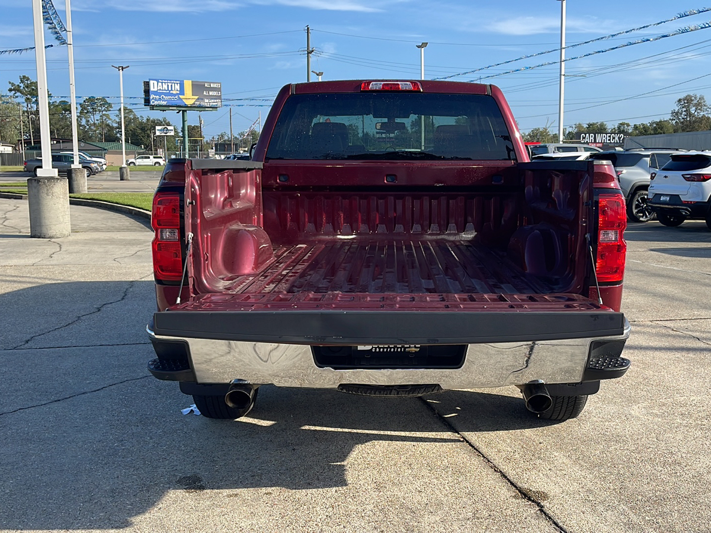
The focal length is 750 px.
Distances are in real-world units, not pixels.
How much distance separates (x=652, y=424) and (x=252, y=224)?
9.00 feet

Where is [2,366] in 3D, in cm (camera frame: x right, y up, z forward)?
(-260, -74, 571)

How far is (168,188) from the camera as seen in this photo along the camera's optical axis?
368 cm

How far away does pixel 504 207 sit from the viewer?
5379 millimetres

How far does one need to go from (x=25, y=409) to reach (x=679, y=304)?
643 cm

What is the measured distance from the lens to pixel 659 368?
18.1 feet

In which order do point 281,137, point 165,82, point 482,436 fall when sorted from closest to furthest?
point 482,436, point 281,137, point 165,82

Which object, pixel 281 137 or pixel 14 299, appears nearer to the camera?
pixel 281 137

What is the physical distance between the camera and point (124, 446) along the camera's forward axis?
4.13 meters

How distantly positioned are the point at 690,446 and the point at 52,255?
1010 cm

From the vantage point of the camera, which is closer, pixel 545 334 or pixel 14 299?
pixel 545 334

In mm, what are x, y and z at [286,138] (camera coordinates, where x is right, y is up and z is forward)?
(-487, 909, 5371)

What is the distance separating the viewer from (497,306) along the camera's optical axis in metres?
3.38

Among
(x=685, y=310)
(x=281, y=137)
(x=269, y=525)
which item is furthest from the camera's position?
(x=685, y=310)

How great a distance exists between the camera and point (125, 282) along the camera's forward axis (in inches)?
371

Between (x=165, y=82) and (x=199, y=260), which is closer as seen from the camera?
(x=199, y=260)

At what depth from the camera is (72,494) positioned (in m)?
3.56

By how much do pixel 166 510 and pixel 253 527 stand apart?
17.2 inches

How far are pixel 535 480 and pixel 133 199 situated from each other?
65.9 ft

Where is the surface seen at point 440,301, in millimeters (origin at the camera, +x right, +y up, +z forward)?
(395, -163, 3476)

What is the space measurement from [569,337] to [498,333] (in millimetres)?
323

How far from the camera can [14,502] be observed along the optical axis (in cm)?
349

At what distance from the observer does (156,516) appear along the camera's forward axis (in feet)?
11.0
